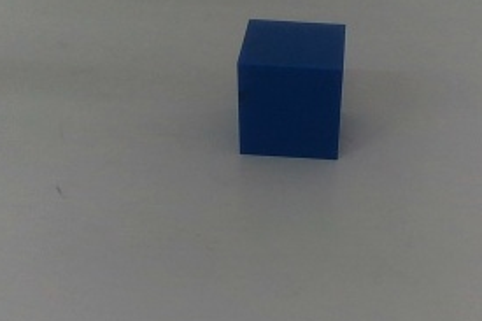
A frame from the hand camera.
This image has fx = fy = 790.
1. If you measured the blue cube with a tape, what would you get along its longest side?
(a) 7.2 cm (b) 11.5 cm (c) 4.5 cm
a
2. how wide would u say the blue cube is
(a) 2.3 cm (b) 5.0 cm
b
